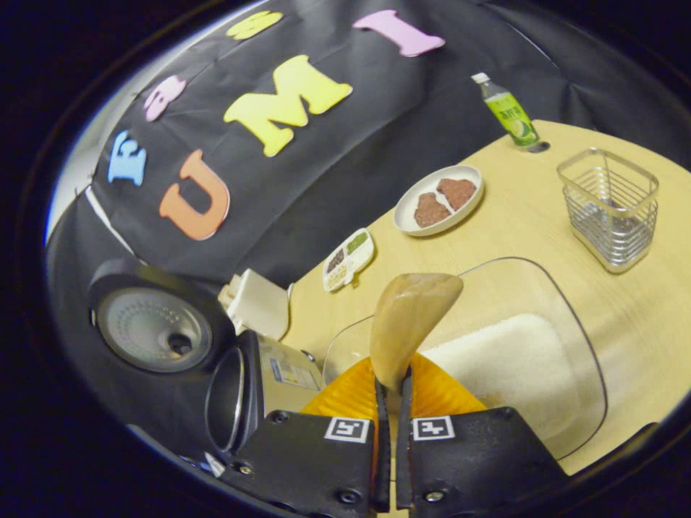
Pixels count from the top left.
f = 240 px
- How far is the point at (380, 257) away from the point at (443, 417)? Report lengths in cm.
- approximately 41.9 centimeters
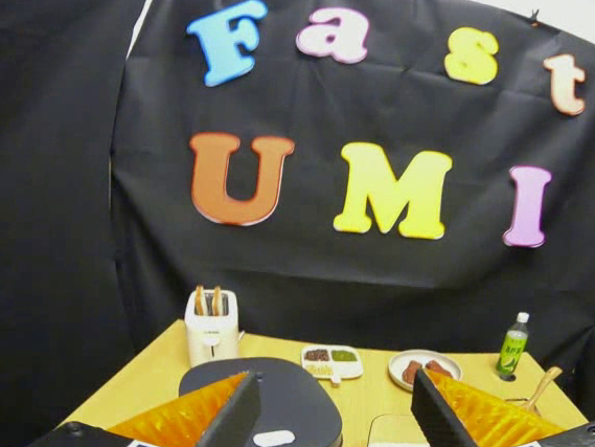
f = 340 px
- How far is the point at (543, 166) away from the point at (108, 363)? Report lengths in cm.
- approximately 159.5 centimeters
